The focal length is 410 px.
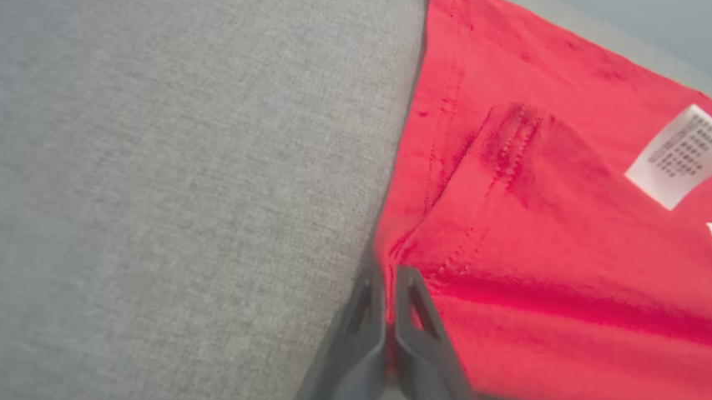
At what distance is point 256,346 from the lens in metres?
0.105

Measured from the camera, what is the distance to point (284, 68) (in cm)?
16.7

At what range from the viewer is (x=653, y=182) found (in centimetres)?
15.0

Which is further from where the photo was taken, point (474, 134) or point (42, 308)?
point (474, 134)

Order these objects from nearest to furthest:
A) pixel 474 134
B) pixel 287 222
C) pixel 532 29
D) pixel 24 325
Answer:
pixel 24 325, pixel 287 222, pixel 474 134, pixel 532 29

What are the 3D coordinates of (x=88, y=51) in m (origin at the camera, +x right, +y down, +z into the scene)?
(-0.092, -0.051, 0.151)

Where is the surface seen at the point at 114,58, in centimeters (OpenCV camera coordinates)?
(-8.3, -4.9, 15.1)

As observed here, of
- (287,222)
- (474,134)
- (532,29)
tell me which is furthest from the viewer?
(532,29)

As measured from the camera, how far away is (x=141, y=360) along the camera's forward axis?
9.9 cm

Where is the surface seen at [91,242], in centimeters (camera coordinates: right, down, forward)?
(-6.9, 1.1, 11.2)

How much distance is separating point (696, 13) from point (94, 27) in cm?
71.0

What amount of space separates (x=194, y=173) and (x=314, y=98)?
0.054 meters

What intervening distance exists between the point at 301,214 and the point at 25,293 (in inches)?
2.76

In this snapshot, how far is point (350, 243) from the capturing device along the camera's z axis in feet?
0.417

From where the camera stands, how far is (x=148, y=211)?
0.394 ft

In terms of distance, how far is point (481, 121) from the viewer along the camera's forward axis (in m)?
0.167

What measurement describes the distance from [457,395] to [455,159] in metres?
0.100

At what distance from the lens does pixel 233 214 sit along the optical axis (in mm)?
124

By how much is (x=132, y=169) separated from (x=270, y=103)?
2.00 inches

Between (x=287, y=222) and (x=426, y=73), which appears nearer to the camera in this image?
(x=287, y=222)

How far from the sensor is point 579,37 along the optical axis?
0.762ft

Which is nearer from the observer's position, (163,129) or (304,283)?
(304,283)

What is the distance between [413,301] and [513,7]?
0.692 feet
